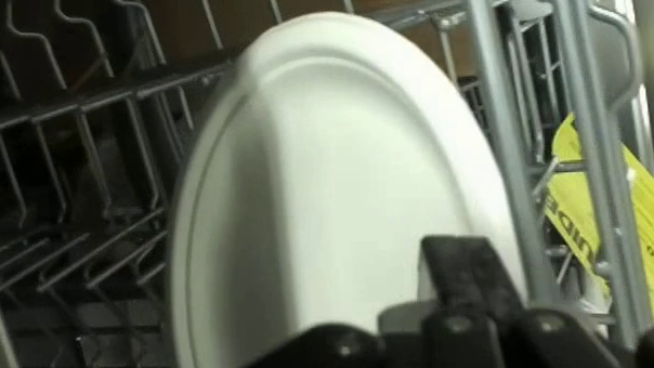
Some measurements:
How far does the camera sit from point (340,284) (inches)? About 10.4 inches from the camera.
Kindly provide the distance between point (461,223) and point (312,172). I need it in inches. About 2.4 inches, straight-line.
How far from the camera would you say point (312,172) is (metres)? 0.266 metres or so.
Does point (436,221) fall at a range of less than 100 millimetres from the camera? No
